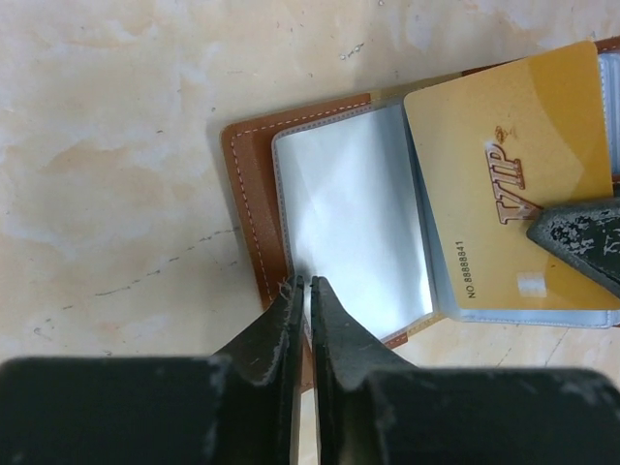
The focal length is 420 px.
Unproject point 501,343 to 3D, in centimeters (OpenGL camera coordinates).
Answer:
(9.8, -5.7, -21.5)

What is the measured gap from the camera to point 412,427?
3.0 centimetres

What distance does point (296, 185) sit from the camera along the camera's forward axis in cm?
14.5

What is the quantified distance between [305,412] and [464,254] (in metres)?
0.09

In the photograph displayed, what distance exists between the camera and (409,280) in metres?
0.17

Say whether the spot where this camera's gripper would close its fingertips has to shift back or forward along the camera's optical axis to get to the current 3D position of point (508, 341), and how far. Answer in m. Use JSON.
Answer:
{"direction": "forward", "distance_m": 0.067}

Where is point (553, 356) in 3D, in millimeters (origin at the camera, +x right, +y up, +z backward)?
(138, -70, -236)

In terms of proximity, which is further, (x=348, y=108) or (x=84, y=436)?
(x=348, y=108)

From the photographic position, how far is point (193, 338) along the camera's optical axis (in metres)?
0.14

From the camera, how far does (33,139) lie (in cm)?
11.4

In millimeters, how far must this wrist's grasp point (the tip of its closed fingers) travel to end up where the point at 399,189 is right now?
53

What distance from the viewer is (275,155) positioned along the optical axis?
141 mm

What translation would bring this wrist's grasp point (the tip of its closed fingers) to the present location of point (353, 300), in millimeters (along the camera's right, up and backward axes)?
(18, -7, -15)

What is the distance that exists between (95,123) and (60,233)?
0.110ft

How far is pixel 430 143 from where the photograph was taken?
0.14m

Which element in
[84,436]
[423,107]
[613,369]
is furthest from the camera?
[613,369]

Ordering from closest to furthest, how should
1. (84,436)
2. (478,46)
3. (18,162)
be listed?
(84,436) < (18,162) < (478,46)

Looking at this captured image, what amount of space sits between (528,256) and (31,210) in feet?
0.51

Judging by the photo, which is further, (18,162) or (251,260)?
(251,260)

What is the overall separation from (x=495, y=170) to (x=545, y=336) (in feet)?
0.47

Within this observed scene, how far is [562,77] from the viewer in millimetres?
114

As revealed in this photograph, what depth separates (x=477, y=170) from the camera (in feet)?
0.45

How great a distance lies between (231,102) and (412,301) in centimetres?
10.8

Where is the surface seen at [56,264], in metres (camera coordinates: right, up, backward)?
(-0.074, -0.009, -0.121)

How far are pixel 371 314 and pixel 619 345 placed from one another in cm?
20.2

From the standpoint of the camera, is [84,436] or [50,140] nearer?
[84,436]

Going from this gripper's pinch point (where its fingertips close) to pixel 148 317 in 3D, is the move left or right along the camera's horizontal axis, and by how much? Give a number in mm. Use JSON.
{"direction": "left", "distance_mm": 51}
